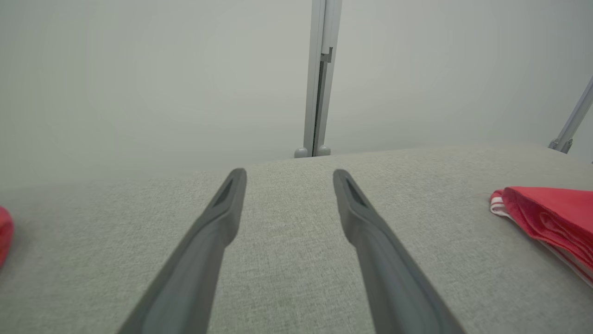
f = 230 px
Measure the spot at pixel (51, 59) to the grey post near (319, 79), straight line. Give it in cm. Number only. 57.9
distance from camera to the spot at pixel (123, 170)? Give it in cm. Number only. 56.6
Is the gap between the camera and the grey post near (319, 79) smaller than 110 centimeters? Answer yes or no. Yes
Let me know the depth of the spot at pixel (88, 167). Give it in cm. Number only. 54.3
